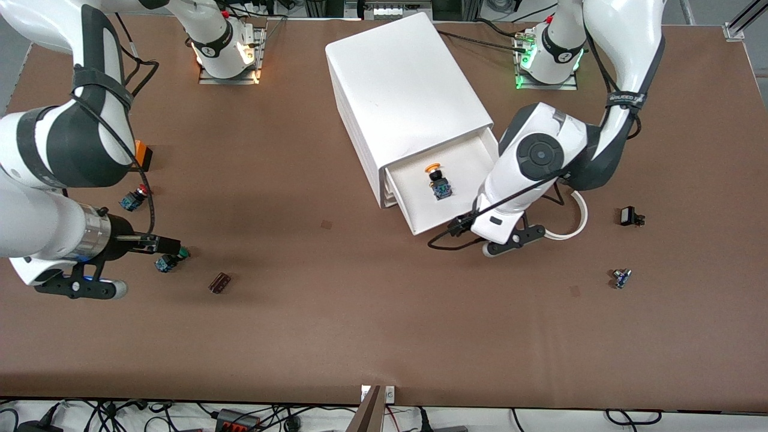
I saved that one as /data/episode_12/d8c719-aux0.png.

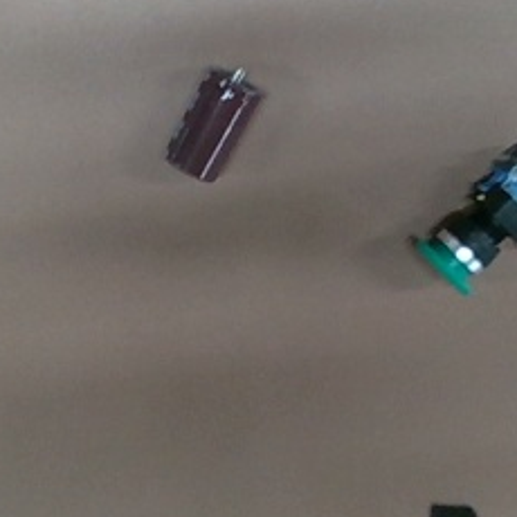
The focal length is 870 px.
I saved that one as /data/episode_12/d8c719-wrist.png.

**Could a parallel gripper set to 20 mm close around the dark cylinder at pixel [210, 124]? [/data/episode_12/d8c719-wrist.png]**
no

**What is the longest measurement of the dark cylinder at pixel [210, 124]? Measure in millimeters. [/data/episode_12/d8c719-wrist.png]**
56 mm

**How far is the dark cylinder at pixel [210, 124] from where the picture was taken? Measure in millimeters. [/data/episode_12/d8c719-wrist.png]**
425 mm

